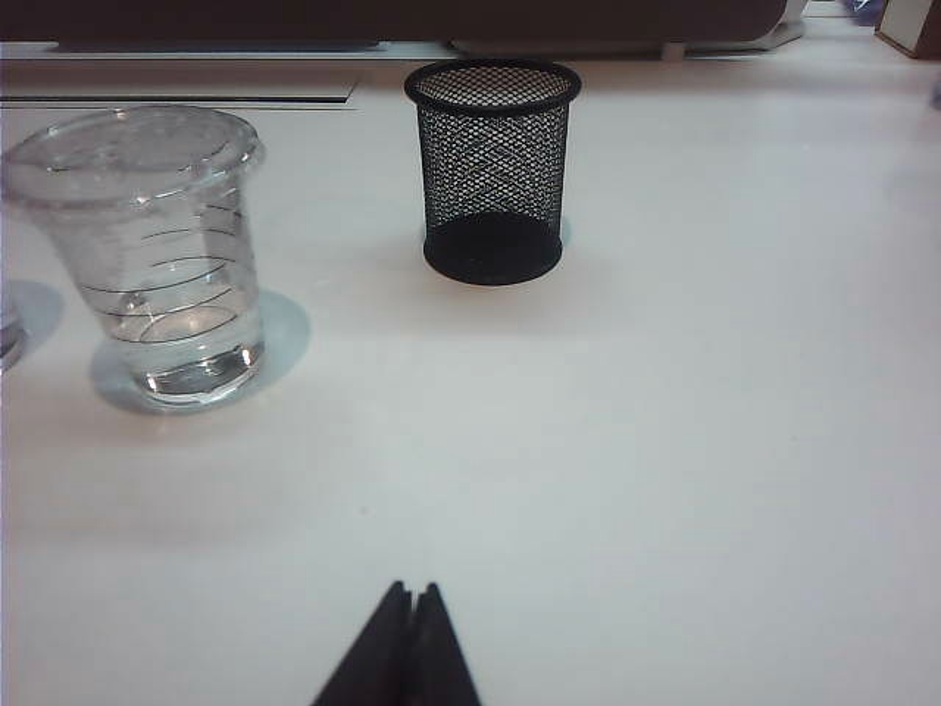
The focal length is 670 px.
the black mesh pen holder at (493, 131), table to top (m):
0.101
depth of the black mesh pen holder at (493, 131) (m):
0.328
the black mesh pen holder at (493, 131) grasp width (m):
0.075
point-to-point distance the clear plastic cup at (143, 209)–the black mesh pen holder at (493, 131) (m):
0.167
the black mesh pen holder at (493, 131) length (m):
0.120
